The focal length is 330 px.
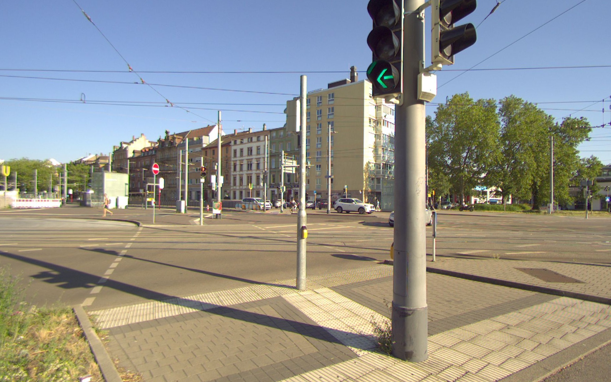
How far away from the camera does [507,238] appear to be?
41.7 ft

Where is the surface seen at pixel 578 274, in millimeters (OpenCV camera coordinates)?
(5099, 1505, 6058)

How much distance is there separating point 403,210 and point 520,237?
42.2 ft

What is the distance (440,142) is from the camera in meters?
59.1

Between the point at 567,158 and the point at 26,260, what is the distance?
232ft

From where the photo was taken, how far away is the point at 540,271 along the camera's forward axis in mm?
6394

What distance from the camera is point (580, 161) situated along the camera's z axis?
2268 inches

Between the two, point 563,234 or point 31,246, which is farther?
point 563,234

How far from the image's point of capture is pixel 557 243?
1152cm

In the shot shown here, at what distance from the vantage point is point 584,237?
44.2ft

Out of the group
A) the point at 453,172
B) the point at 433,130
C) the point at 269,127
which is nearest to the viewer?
the point at 453,172

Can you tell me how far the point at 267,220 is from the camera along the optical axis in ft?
70.0

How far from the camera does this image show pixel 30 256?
321 inches

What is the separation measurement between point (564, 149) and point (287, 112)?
6595cm

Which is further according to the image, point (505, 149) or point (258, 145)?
point (258, 145)

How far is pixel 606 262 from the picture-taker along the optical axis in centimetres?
733

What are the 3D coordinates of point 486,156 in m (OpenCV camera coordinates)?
(30.13, -5.54, 54.41)

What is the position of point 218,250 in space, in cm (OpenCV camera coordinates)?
(-241, 157, 919)

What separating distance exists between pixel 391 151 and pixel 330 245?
7441 mm

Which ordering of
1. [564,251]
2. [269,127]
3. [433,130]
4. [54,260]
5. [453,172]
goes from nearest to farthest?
[54,260], [564,251], [453,172], [433,130], [269,127]

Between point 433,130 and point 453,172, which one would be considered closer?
point 453,172

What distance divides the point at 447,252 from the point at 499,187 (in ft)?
150

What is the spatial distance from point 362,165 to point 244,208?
2709 cm
